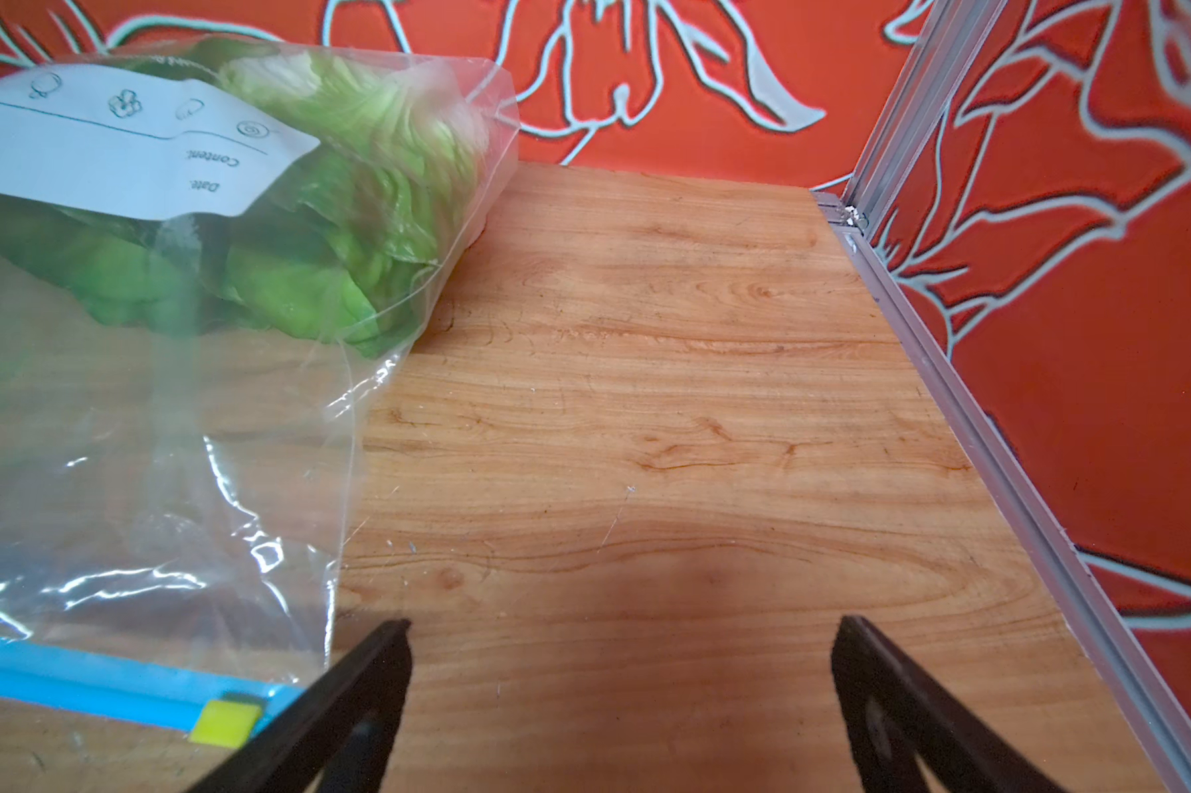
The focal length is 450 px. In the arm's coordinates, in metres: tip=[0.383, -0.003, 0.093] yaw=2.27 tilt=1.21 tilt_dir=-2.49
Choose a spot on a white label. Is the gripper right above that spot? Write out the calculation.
White label: pixel (121, 142)
Where the gripper would land: (598, 712)
Offset right in the picture ≈ -0.191 m
Offset up in the picture ≈ 0.146 m
Picture right, in the arm's axes = (cos(yaw), sin(yaw)) = (cos(2.27), sin(2.27)) = (-0.644, 0.765)
Picture up, in the arm's axes = (-sin(yaw), cos(yaw)) = (-0.765, -0.644)
Move = offset right * picture right + offset up * picture up = -0.191 * (-0.644, 0.765) + 0.146 * (-0.765, -0.644) = (0.011, -0.240) m
Goal = tip + move = (0.383, -0.003) + (0.011, -0.240) = (0.394, -0.243) m
Length of the move = sqrt(0.011^2 + (-0.240)^2) = 0.240 m
Lined up (within 0.02 m)? 0.240 >= 0.02, so no
